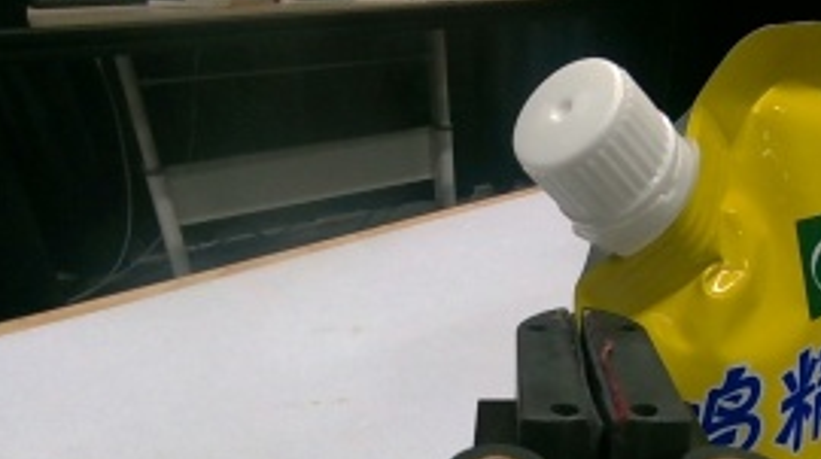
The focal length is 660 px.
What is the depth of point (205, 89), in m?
1.471
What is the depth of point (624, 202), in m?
0.105
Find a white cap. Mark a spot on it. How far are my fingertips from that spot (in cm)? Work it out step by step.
Where the fingertips would meet: at (567, 372), depth ~ 11.4 cm
White cap: at (606, 153), depth ~ 9.9 cm
Forward = object depth - fingertip depth = 9.9 - 11.4 = -1.5 cm
Right of the fingertips ~ 0.5 cm
Down from the fingertips ~ -3.4 cm
Total distance = sqrt(forward**2 + right**2 + down**2) = sqrt((-1.5)**2 + 0.5**2 + (-3.4)**2) = 3.7 cm
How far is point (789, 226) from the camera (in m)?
0.117
